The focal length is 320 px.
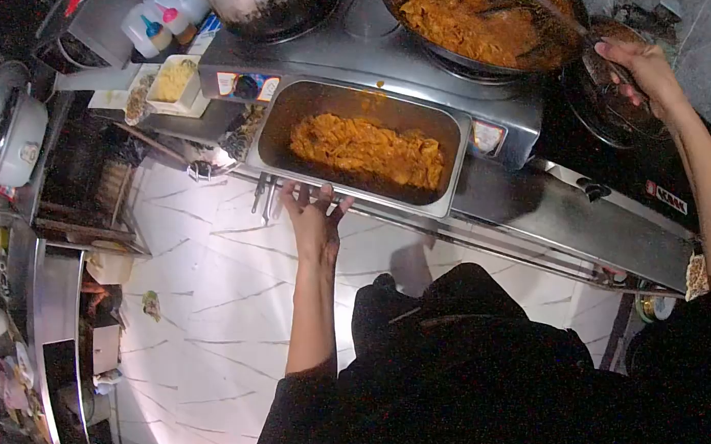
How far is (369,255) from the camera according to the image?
147.1cm

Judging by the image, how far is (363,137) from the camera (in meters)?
0.544

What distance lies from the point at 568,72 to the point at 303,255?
1.861 feet

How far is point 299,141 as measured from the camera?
0.542 meters

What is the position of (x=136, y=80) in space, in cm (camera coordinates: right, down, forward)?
(-73.2, -46.2, 76.1)

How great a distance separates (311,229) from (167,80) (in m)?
0.657

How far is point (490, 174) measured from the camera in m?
0.547

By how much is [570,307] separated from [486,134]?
1364 millimetres

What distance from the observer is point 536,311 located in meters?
1.496

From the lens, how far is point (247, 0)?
422 millimetres

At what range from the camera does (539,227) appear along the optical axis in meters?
0.557

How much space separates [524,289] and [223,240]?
165.4 centimetres

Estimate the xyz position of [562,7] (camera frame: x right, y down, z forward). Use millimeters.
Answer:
(404, -458, 426)

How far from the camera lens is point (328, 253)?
404mm

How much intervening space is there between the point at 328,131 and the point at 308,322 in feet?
1.108

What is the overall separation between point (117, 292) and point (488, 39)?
244.0 centimetres

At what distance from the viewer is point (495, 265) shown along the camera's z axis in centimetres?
129.4

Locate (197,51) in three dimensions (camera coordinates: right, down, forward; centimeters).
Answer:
(-47.9, -49.6, 73.4)
